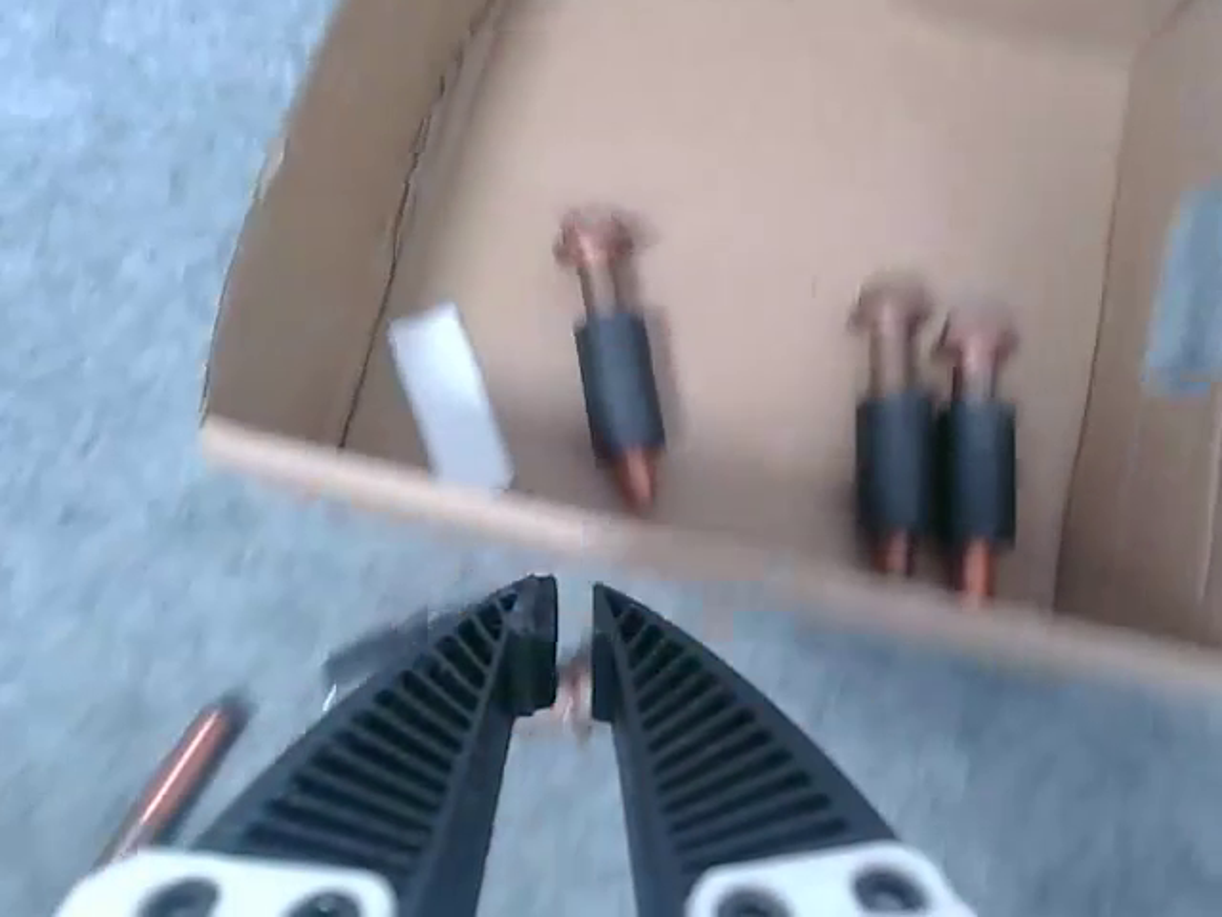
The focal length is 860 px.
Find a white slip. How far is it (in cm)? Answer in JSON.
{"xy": [449, 396], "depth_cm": 22.0}
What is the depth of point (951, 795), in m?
0.204
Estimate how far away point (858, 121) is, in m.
0.238
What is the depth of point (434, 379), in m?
0.221
